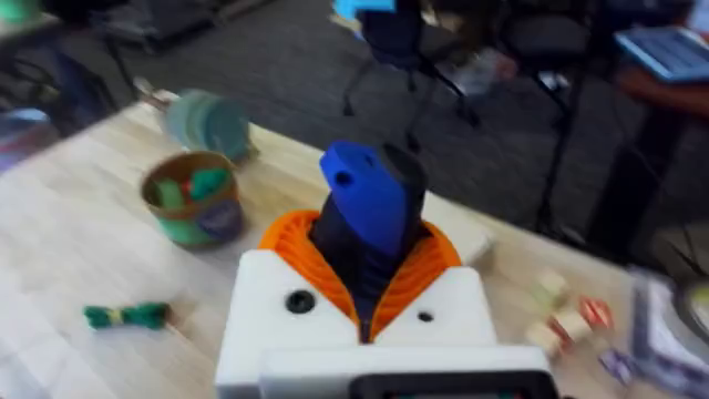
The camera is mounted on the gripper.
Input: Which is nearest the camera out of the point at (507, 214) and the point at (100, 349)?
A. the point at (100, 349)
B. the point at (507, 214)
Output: A.
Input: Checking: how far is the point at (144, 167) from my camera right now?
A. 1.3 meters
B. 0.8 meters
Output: B.
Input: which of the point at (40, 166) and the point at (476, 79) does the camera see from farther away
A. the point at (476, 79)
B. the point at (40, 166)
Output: A.
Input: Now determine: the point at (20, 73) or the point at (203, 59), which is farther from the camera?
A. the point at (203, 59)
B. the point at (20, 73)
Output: A.
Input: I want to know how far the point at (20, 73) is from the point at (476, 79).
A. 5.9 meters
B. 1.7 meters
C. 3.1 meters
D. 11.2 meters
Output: C.
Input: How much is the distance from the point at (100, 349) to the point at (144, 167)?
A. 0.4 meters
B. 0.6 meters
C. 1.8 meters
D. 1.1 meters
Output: A.
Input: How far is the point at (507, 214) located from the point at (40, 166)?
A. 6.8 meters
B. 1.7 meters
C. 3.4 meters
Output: B.
